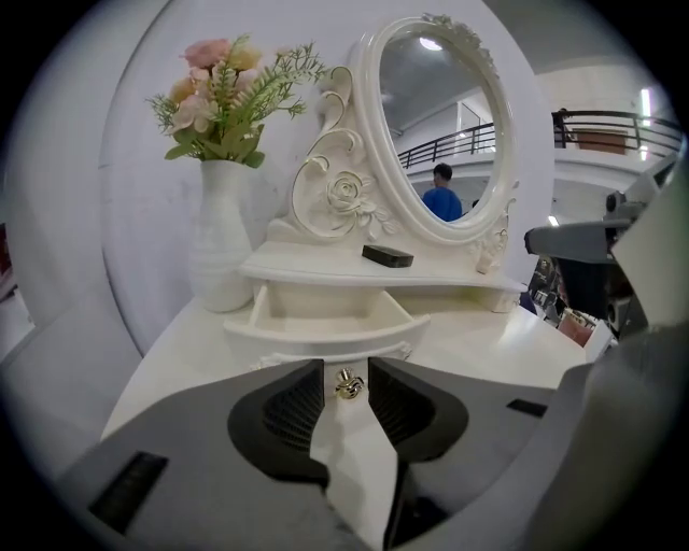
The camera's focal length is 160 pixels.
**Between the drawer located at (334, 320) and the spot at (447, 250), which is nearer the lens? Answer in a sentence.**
Out of the spot at (447, 250) and the drawer located at (334, 320), closest to the camera is the drawer located at (334, 320).

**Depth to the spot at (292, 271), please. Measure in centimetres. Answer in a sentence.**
In this image, the depth of the spot at (292, 271) is roughly 15.6 cm.

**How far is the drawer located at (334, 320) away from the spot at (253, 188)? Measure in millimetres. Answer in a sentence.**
The drawer located at (334, 320) and the spot at (253, 188) are 256 mm apart.

